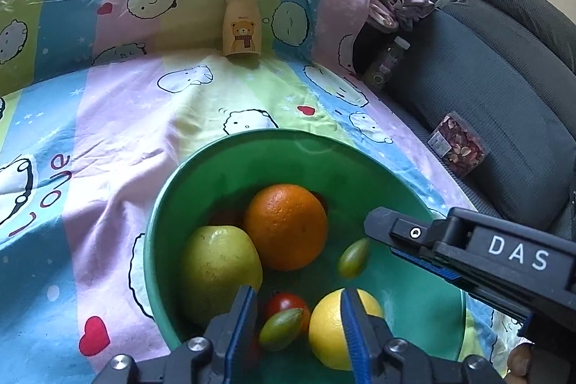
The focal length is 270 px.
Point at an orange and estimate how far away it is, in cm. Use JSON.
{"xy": [284, 221], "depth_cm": 17.6}
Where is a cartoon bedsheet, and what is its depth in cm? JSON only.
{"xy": [95, 79], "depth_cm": 24.3}
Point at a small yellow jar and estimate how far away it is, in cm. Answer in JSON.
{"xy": [241, 20], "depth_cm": 33.8}
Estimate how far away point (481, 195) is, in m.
0.519
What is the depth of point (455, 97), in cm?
51.3
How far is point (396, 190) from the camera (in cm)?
21.3
